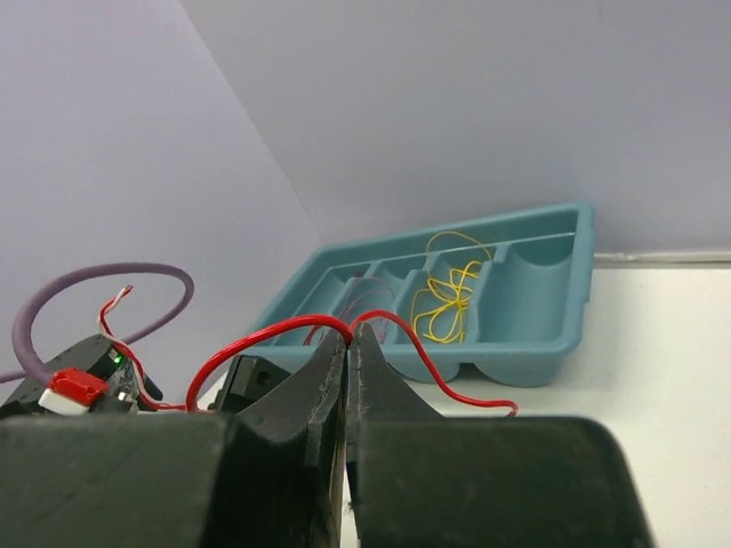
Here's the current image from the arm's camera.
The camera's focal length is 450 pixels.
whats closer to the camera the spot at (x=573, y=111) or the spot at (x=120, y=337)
The spot at (x=573, y=111) is closer.

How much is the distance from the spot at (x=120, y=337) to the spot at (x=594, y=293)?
Looks like 73.1cm.

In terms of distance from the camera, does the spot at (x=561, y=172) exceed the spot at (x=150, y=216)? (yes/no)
No

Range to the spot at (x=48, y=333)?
Roughly 66.4cm.

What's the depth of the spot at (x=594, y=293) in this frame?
About 60.9cm from the camera.

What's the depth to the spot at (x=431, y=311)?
I'd say 69.2cm.

